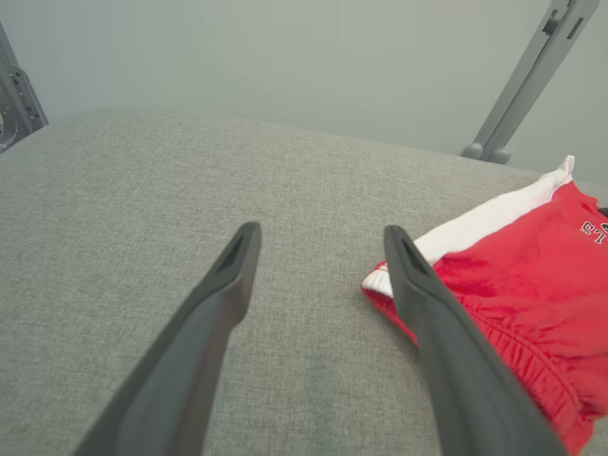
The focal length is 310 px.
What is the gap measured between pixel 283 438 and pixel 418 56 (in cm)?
57.3

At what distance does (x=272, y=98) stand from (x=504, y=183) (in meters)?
0.434

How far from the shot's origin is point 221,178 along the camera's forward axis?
249 mm

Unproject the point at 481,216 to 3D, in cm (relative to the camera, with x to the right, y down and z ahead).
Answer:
(13.7, -0.9, 23.2)

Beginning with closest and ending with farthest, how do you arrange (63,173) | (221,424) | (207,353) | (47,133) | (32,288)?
(207,353) → (221,424) → (32,288) → (63,173) → (47,133)

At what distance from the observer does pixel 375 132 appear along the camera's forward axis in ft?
2.012

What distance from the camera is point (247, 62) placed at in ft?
1.775

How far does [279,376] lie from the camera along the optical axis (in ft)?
0.508

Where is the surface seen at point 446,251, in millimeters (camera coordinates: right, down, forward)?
(94, 15, 199)

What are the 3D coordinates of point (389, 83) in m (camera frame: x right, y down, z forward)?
(0.156, -0.262, 0.545)

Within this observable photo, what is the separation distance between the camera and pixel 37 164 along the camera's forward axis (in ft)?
0.811

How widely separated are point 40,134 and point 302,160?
25.2 cm

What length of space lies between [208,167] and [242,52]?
0.375 meters

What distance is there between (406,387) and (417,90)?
53.8 centimetres

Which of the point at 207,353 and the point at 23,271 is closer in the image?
the point at 207,353

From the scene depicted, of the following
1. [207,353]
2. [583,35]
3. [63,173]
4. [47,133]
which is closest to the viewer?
[207,353]

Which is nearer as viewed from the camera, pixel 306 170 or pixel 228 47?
pixel 306 170

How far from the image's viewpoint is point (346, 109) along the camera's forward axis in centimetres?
58.7

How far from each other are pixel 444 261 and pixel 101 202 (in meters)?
0.241

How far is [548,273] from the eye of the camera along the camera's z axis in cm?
22.1

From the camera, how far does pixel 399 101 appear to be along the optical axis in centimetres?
56.5

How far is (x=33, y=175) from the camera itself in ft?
0.781

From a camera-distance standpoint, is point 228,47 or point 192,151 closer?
point 192,151
